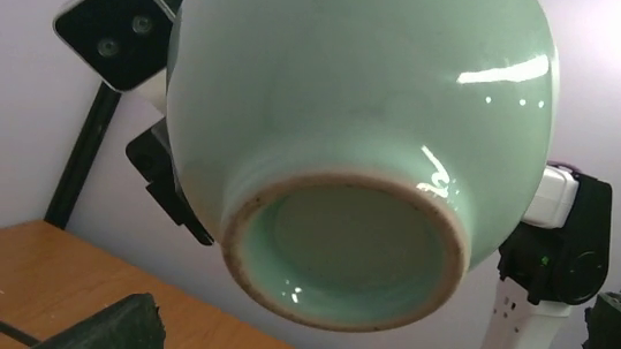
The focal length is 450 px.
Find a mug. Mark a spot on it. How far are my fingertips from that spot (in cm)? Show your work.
Where the fingertips would meet: pixel (371, 321), depth ≈ 9.5 cm
Mug: pixel (360, 95), depth ≈ 8.9 cm
Ahead = object depth − fingertip depth = 8.9 − 9.5 = -0.6 cm
Right of the fingertips ≈ -0.2 cm
Down from the fingertips ≈ -4.7 cm
Straight-line distance = √(ahead² + right² + down²) = √((-0.6)² + (-0.2)² + (-4.7)²) = 4.7 cm
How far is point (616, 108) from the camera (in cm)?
77.0
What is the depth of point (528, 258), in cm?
44.7
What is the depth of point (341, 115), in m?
0.088
